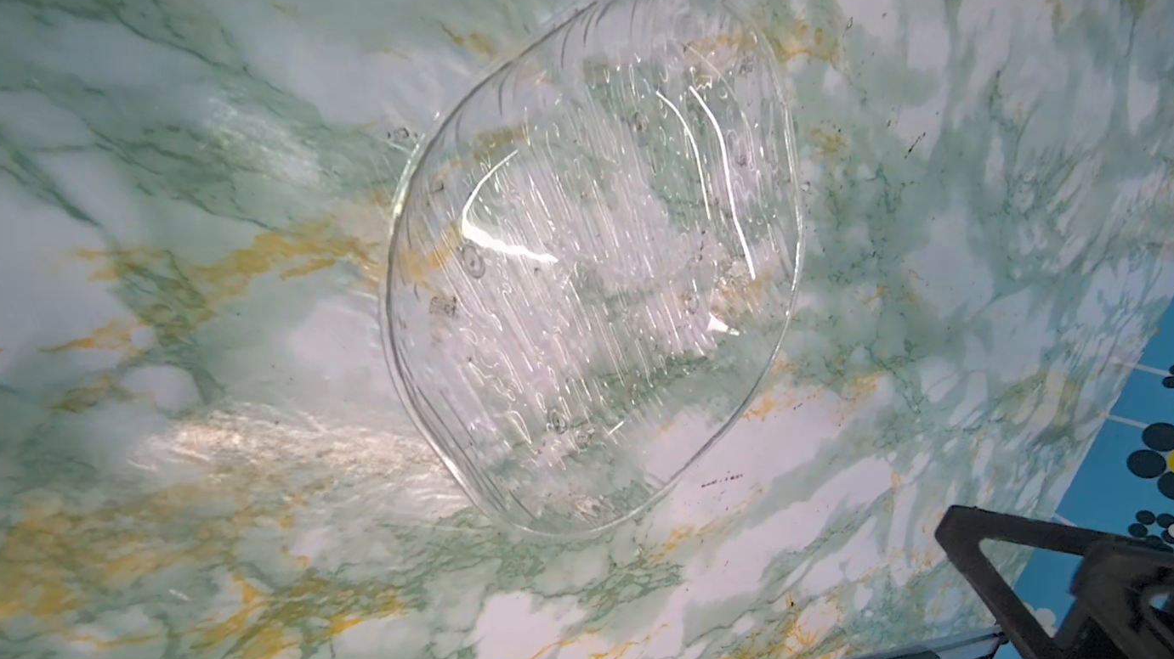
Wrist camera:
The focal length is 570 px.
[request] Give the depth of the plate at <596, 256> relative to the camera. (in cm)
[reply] 18.3 centimeters
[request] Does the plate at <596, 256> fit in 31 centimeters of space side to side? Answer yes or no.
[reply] yes
